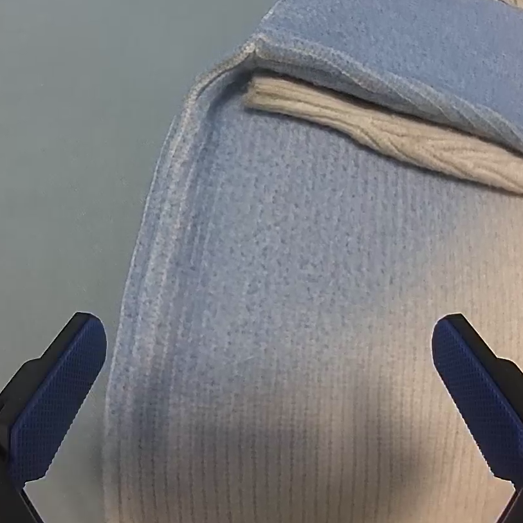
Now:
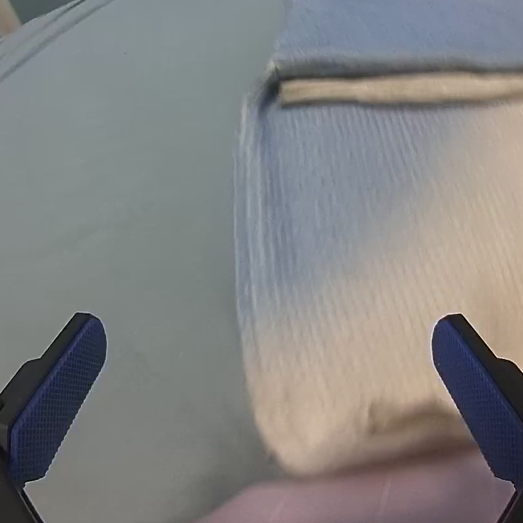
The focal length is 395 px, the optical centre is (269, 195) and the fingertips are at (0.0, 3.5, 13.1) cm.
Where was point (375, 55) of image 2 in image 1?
[397, 82]
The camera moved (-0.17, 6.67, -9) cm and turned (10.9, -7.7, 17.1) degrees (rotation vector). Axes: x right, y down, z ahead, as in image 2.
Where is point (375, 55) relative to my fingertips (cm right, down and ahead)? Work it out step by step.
In image 1: (397, 82)
Lens distortion: large, but it mostly cancels out here
With the camera's turn undone = (397, 82) rotated by (-10.9, 7.7, -17.1) degrees = (422, 116)
Disparity in y = 116 - 55 = 61 px
Pixels from centre = 116 - 195 = -79 px
Depth = (focal length * move down - pixels from centre * move ahead) / disparity = (395 * 6.67 - (-79) * (-9)) / 61 = (2634.65 - 711) / 61 = 1923.65 / 61 = 31.5 cm
Right of the camera ~ 9.1 cm
Down from the camera ~ -12.0 cm
From the fingertips = (right, down, depth) - fingertips = (9.1, -12.0, 31.5) - (0.0, 3.5, 13.1) = (9.1, -15.5, 18.4) cm
Would closing now pinch that exact spot? no
